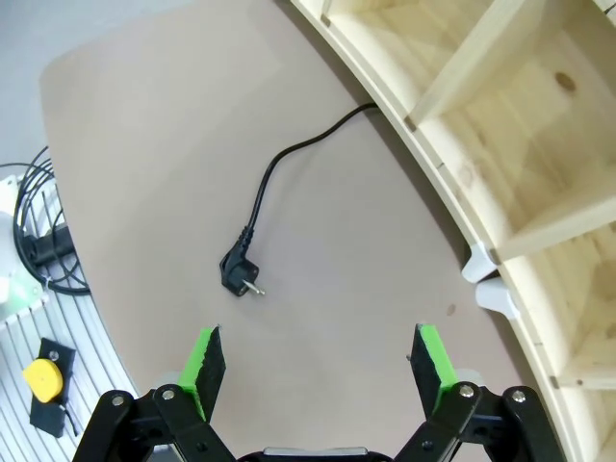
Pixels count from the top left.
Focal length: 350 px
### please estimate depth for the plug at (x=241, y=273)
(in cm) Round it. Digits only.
33

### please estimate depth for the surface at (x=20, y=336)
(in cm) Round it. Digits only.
40

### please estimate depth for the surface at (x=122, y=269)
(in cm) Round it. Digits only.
34

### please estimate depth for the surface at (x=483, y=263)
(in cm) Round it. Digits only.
38

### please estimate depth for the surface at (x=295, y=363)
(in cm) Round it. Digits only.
35

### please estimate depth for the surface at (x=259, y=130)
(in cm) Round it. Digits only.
41

